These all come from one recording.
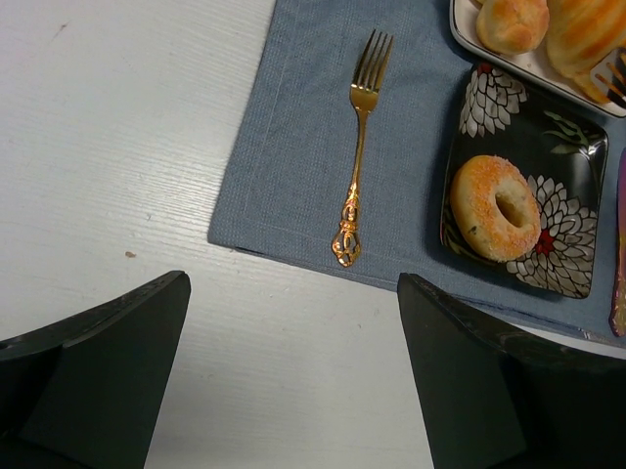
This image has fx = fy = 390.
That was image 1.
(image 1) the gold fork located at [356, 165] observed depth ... 331 millimeters
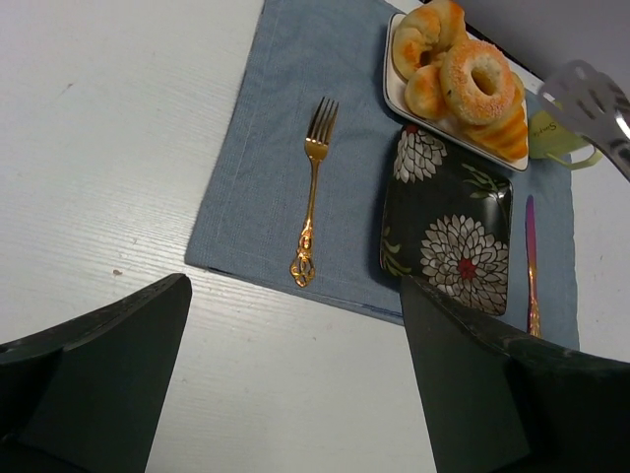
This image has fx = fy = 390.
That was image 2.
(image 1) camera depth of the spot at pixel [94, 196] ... 263 millimeters
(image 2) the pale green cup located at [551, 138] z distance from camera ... 543 millimeters
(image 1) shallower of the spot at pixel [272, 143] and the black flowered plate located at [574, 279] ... the spot at pixel [272, 143]
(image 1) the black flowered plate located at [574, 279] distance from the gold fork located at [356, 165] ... 253 millimeters
